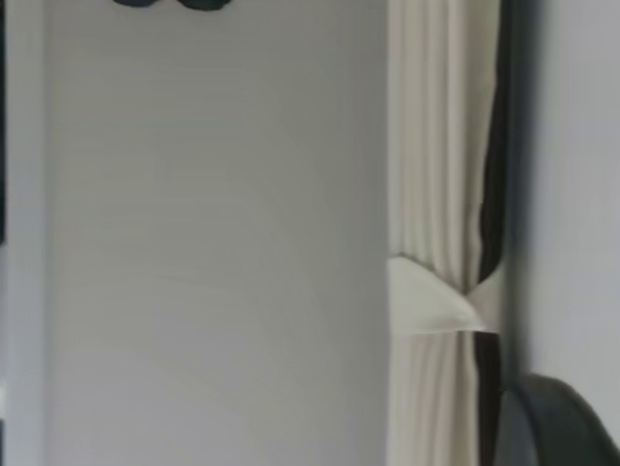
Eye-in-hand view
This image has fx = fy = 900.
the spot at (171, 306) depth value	147.5 cm
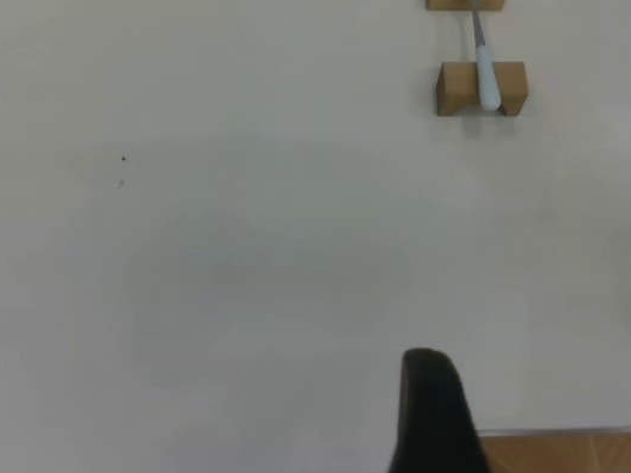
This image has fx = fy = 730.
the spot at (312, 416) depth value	46.2 cm
